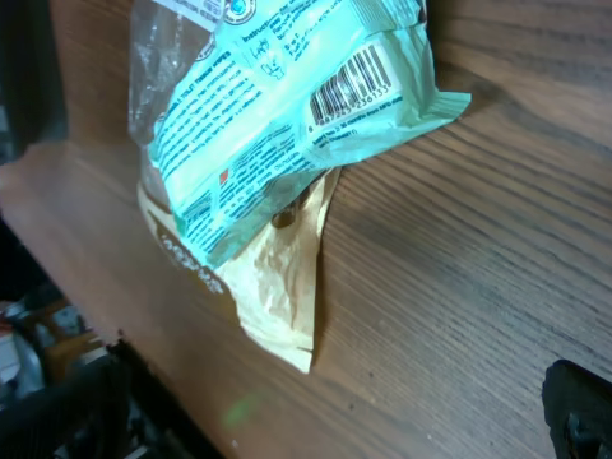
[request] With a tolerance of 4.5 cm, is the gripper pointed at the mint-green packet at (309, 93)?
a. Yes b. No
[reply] b.
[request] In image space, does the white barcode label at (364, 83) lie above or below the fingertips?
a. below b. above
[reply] b.
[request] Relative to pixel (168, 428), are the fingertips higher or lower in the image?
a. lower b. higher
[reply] b.
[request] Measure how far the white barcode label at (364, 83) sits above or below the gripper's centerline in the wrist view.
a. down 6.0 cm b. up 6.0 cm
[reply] b.
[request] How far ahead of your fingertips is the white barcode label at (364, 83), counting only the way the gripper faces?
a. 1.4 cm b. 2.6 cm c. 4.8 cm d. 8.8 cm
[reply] c.
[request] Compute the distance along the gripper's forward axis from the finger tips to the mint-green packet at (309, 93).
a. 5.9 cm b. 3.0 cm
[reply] a.
